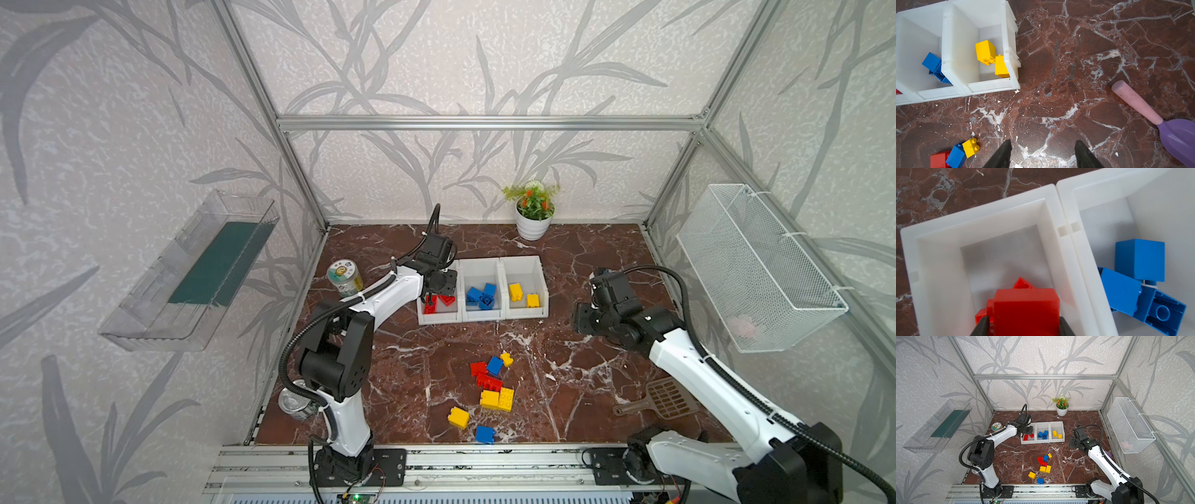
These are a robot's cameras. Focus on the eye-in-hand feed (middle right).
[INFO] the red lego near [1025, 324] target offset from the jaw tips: 0.1 inches to the right; 0.4 inches up; 0.3 inches back
